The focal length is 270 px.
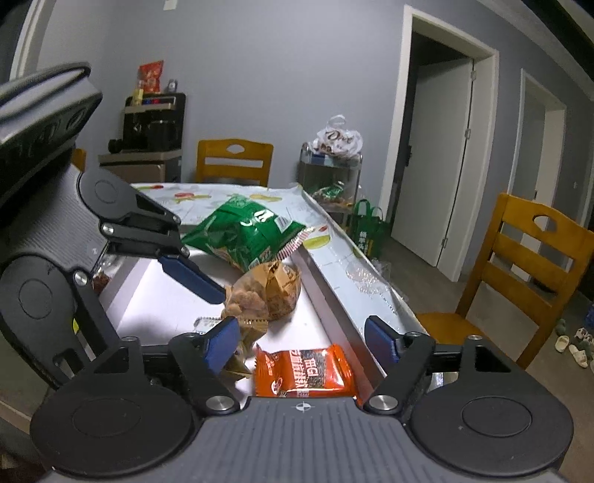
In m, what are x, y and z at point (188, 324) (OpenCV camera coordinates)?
(-0.101, 0.061, 0.224)

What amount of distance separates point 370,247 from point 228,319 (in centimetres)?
171.5

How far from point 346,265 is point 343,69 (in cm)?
161.5

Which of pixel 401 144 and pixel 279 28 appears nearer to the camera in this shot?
pixel 279 28

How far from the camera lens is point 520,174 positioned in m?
2.103

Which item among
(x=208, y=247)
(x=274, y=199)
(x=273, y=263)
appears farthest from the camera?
(x=274, y=199)

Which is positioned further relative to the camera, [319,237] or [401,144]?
[401,144]

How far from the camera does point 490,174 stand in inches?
73.36

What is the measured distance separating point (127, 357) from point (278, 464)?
6.2cm

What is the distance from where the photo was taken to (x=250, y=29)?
1.253 metres

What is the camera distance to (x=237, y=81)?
1386 mm

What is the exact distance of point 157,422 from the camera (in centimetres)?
4.2

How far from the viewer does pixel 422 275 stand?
226.4 centimetres

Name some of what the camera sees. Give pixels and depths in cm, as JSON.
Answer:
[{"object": "silvery strip", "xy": [369, 282], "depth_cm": 29.4}, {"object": "orange sesame packet", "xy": [303, 371], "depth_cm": 16.2}]

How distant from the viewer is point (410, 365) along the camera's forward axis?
7.4 cm

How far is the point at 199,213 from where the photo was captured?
0.541 meters

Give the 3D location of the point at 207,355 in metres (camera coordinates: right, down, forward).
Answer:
(-0.035, 0.036, 0.092)

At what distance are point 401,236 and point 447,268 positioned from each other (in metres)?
0.741
